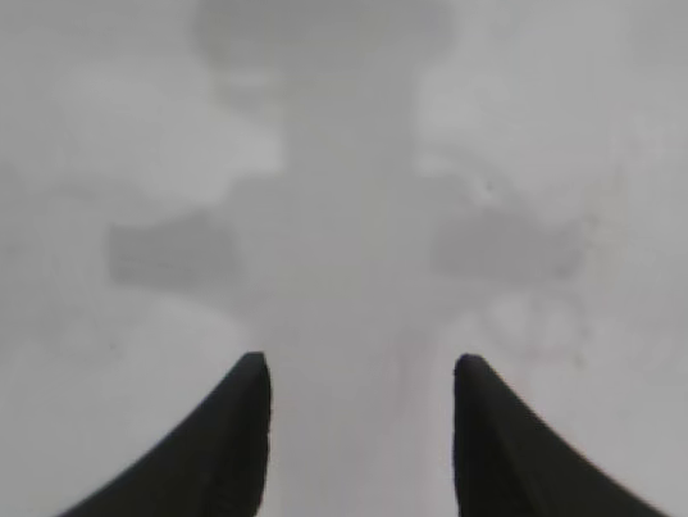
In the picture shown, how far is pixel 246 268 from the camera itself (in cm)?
23.1

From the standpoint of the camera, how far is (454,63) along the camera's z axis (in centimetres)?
21.6

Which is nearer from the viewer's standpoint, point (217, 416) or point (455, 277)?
point (217, 416)

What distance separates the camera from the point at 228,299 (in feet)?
0.767

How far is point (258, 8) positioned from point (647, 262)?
0.161 meters

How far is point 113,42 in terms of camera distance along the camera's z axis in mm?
214

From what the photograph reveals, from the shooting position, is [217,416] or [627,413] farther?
[627,413]

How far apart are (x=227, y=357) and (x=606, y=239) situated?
142 mm

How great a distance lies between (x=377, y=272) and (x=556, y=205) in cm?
6.7

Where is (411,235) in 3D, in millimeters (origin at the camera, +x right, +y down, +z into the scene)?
(24, -8, 229)

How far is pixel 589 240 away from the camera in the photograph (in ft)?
0.761

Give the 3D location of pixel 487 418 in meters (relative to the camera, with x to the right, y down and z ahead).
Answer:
(0.021, 0.023, 0.097)

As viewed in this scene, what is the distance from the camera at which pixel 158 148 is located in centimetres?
22.1

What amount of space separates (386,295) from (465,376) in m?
0.122

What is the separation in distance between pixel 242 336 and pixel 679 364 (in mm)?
162

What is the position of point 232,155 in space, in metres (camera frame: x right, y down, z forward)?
(-0.038, -0.035, 0.222)

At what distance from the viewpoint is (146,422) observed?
0.245 m

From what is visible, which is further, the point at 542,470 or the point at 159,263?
the point at 159,263

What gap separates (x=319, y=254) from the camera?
231 mm

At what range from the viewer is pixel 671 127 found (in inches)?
8.75

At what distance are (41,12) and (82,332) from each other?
0.107 metres
